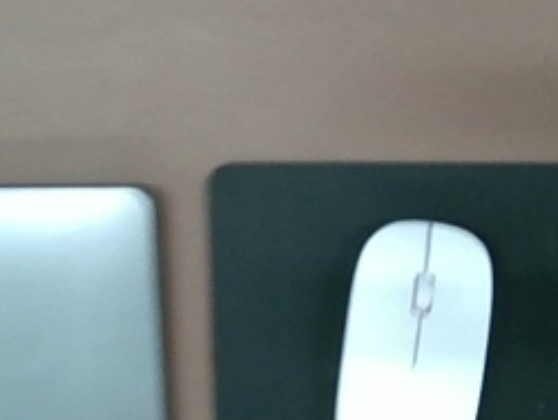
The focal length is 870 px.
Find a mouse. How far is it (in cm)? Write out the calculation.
Pixel: (422, 282)
Opposite edges: (342, 344), (484, 362)
Apparent span = sqrt((484 - 342)^2 + (362 - 344)^2) = 143 px
Actual span: about 5.9 cm
Depth = focal length * actual span / apparent span = 870 * 5.9 / 143 = 35.9 cm
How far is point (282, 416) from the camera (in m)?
0.38
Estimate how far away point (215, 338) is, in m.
0.37
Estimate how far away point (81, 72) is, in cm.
35.6
